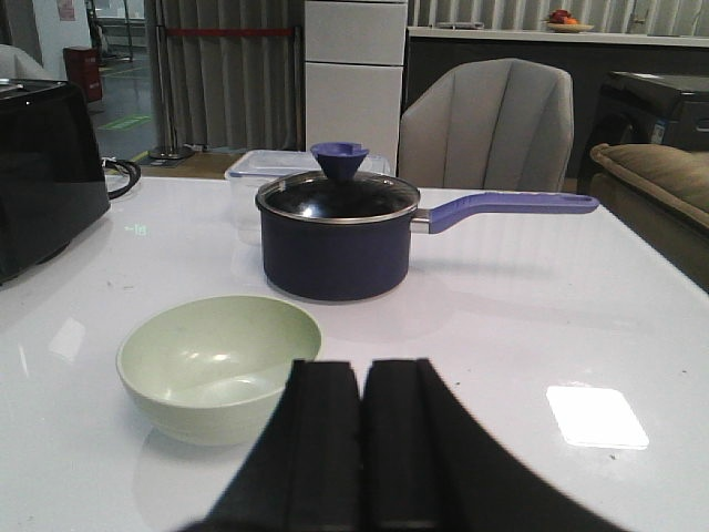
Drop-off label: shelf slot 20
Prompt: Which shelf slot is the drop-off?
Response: Shelf slot 20

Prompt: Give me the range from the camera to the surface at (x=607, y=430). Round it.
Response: 0.39 metres

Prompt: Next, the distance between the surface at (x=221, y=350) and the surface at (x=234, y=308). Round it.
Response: 0.04 metres

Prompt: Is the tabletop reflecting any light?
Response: Yes, bright reflections of light show on the glossy tabletop.

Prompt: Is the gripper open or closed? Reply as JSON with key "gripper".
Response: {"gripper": "closed"}

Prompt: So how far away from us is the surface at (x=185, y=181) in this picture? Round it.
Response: 0.91 metres

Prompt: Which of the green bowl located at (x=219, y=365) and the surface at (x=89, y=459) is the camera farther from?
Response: the green bowl located at (x=219, y=365)

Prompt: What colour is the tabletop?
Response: The tabletop is white.

